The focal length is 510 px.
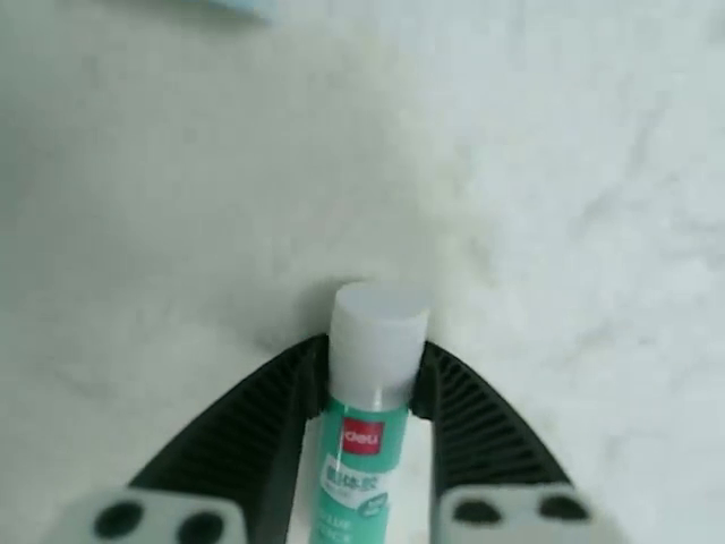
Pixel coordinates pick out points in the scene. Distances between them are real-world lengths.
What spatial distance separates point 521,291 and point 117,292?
0.346ft

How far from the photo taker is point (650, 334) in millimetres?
139

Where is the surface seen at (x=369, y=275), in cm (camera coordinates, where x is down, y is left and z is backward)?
(0.1, 0.1, -13.3)

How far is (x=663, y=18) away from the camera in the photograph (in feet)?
0.361

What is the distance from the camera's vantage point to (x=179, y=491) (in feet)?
0.272

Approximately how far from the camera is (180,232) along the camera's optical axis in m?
0.126

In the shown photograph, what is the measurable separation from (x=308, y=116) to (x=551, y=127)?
0.056 m

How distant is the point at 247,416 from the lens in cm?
9.8

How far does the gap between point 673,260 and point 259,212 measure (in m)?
0.105

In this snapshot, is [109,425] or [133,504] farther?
[109,425]

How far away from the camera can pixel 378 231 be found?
0.129 m

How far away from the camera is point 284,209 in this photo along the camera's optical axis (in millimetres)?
125

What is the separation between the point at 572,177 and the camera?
0.123 m

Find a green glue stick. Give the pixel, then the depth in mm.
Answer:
(368, 341), 110 mm

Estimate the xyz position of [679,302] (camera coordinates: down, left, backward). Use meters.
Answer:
(0.008, -0.080, -0.135)

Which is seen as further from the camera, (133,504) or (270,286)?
(270,286)

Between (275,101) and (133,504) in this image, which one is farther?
(275,101)
